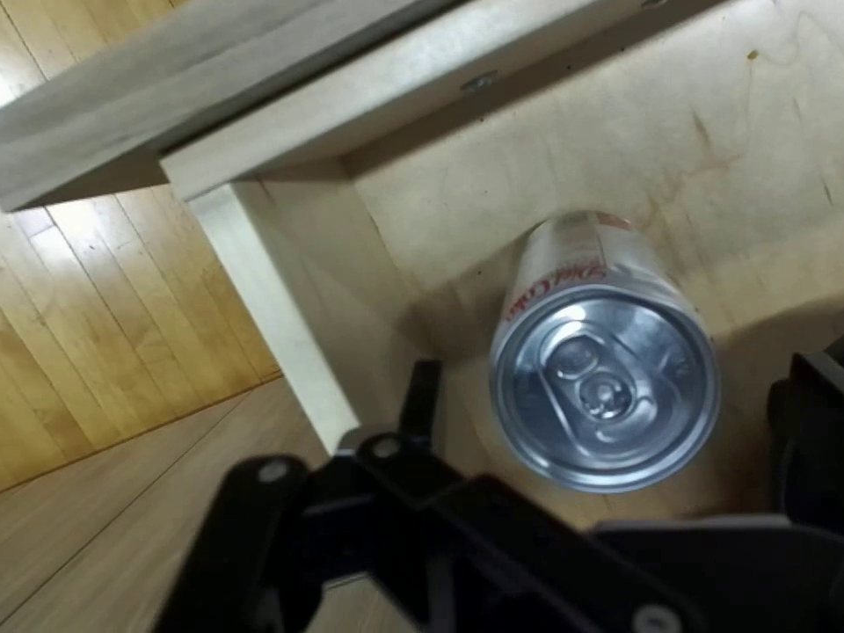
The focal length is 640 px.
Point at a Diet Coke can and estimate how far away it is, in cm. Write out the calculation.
Position in the image: (606, 379)
Edges: (496, 408), (689, 304)
Size in the image = sqrt((689 - 496)^2 + (408 - 304)^2) = 219 px
Real size ≈ 5.1 cm
Depth = focal length * real size / size in the image = 640 * 5.1 / 219 = 14.9 cm
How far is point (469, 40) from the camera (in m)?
0.138
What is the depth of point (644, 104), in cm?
22.6
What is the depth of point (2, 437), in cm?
115.9
